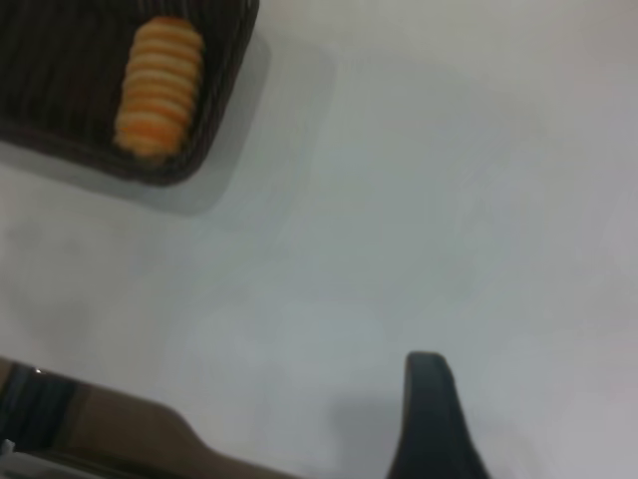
the loaf @ (159, 85) camera distance: 513 millimetres
the surface at (301, 24) range from camera: 603 millimetres
the surface at (452, 220) observed depth: 558 millimetres
measured distance the loaf @ (159, 85) to the surface at (420, 218): 256 millimetres
range to the surface at (522, 216): 559 millimetres
viewer distance to the surface at (366, 210): 559 millimetres
